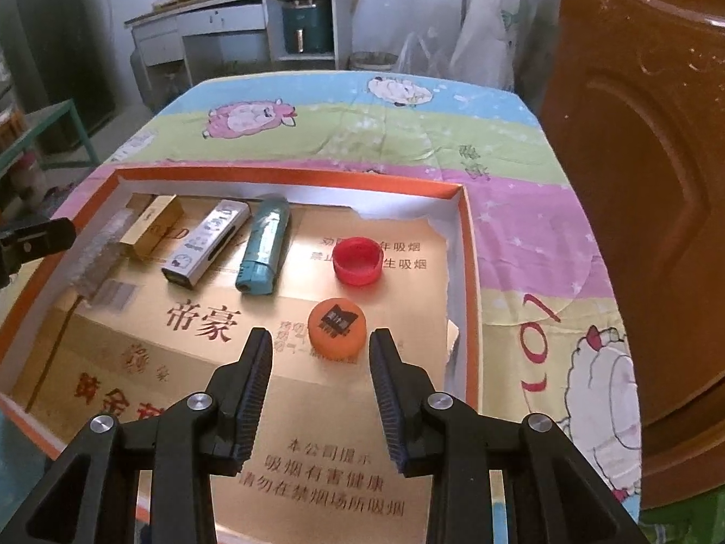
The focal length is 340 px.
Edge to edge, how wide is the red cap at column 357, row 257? Side to side, the width of the red cap at column 357, row 257 is about 3.0 cm.
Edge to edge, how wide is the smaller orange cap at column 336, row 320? Side to side, the width of the smaller orange cap at column 336, row 320 is about 2.9 cm.
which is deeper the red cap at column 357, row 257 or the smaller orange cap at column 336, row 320 Of the red cap at column 357, row 257 and the smaller orange cap at column 336, row 320, the one farther from the camera is the red cap.
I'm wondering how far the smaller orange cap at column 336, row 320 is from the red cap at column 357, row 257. A string stretched from the red cap at column 357, row 257 to the smaller orange cap at column 336, row 320 would measure 4.9 cm.
